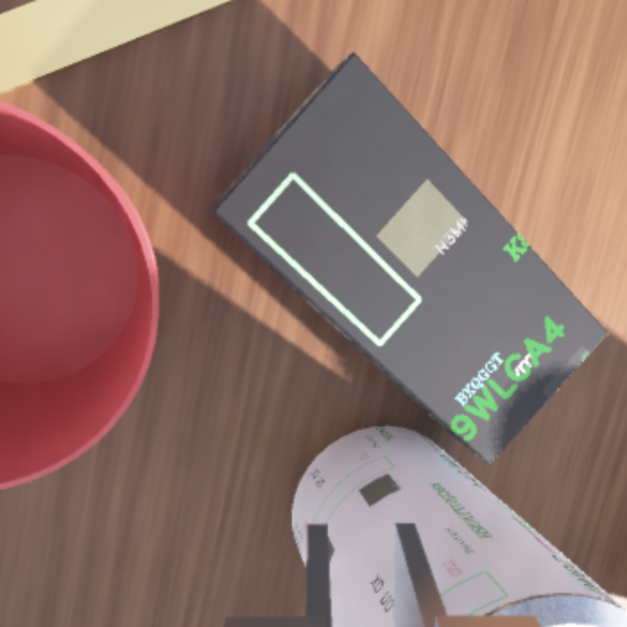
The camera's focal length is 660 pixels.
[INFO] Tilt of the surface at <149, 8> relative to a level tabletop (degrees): 0
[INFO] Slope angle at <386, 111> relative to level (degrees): 0
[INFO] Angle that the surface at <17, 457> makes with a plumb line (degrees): 1
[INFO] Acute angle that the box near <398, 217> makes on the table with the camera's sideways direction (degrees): 43
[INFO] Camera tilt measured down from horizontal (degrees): 75
